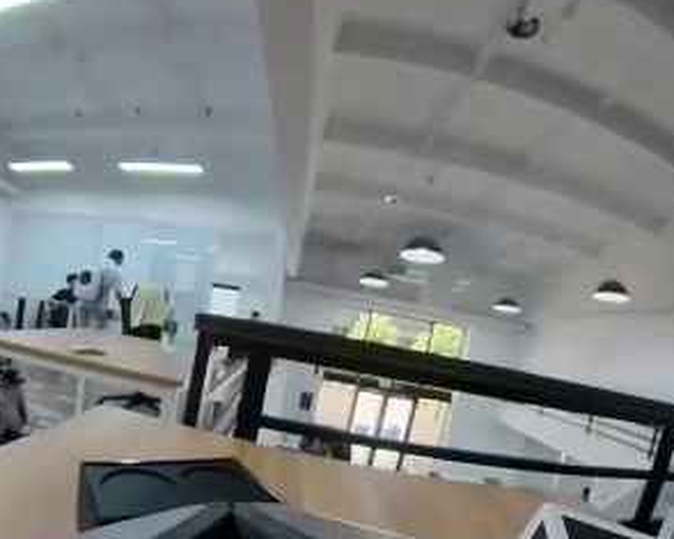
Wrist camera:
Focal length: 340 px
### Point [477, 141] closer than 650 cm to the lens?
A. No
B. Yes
B

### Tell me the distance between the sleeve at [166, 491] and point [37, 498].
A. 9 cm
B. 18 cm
B

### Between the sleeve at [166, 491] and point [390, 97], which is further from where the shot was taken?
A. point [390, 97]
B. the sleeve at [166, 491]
A

